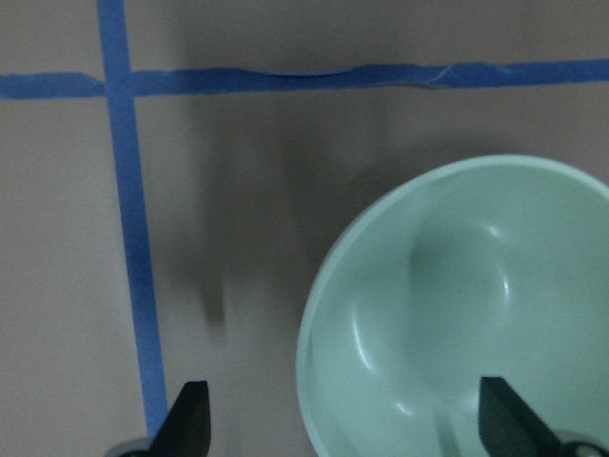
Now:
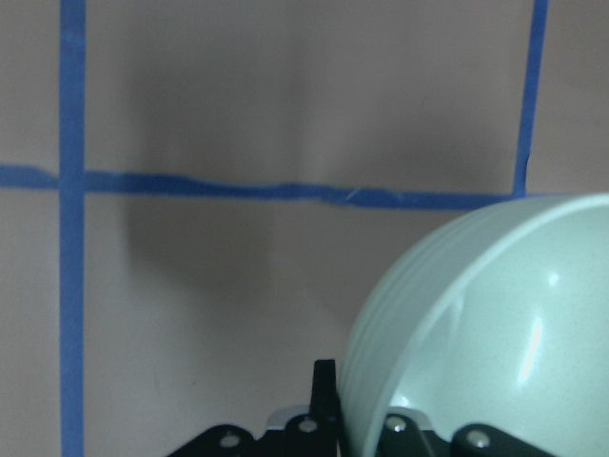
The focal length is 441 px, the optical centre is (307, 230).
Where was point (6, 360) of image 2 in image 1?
[77, 290]
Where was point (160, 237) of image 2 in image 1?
[222, 143]
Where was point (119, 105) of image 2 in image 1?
out of view
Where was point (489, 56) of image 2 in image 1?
out of view
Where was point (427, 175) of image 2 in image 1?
[540, 39]
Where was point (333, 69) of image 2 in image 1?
out of view
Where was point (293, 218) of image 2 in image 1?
[374, 108]
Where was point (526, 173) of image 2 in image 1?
out of view
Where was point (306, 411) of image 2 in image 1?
on the gripper
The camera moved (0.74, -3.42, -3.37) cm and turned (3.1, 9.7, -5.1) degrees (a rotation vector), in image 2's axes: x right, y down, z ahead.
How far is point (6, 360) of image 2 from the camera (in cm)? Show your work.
In image 1: (77, 290)
Lens distortion: small
With the camera's turn undone = (77, 290) rotated by (-3.1, -9.7, 5.1) degrees = (-37, 296)
Parallax in y = 296 - 360 = -64 px
Pixels from centre = 296 - 230 = 66 px
Depth = (focal length · move down - pixels from centre · move ahead) / parallax = (441 · (-3.42) - 66 · (-3.37)) / (-64) = (-1508.22 - (-222.42)) / (-64) = -1285.8 / (-64) = 20.1 cm
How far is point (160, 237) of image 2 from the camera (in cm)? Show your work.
In image 1: (222, 143)
Lens distortion: small
With the camera's turn undone = (222, 143) rotated by (-3.1, -9.7, 5.1) degrees = (150, 153)
Parallax in y = 153 - 237 = -84 px
Pixels from centre = 153 - 230 = -77 px
Depth = (focal length · move down - pixels from centre · move ahead) / parallax = (441 · (-3.42) - (-77) · (-3.37)) / (-84) = (-1508.22 - 259.49) / (-84) = -1767.71 / (-84) = 21.0 cm
